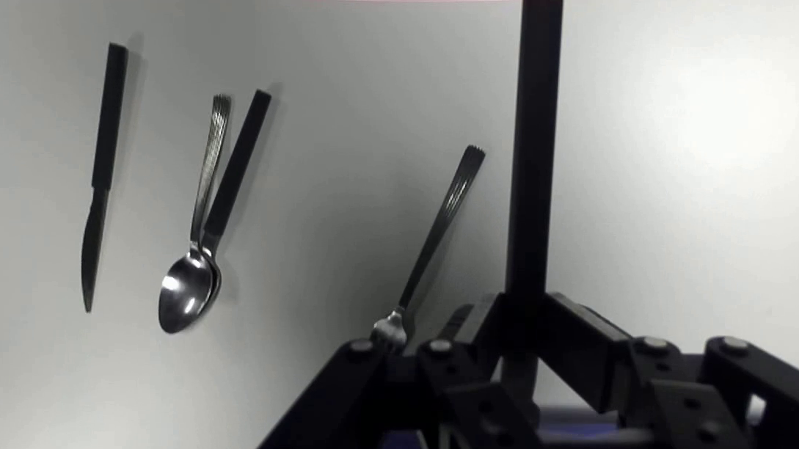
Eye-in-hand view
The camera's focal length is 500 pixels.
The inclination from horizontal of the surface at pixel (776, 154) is 0 deg.
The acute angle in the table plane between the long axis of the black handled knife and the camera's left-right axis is 73 deg.
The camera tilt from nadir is 17 deg.
